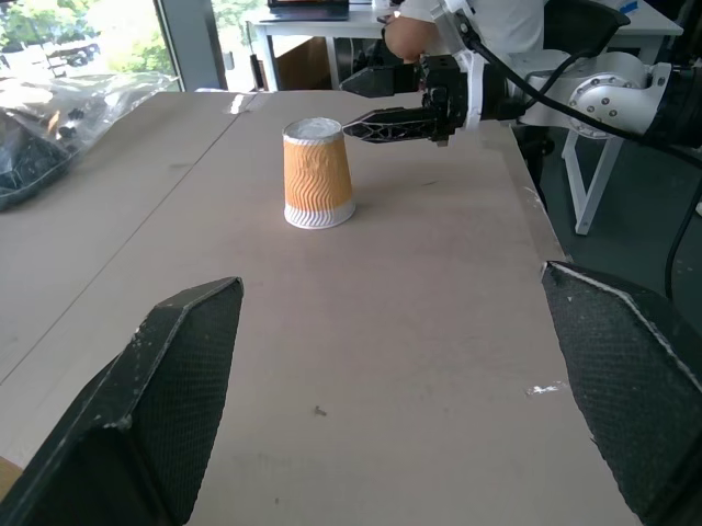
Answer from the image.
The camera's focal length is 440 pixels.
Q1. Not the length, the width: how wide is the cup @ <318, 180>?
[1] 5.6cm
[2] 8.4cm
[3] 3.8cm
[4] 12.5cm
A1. 1

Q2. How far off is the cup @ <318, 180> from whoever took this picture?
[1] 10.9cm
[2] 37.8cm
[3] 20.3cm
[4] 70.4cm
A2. 2

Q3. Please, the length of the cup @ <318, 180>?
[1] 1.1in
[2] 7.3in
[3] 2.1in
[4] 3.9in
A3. 4

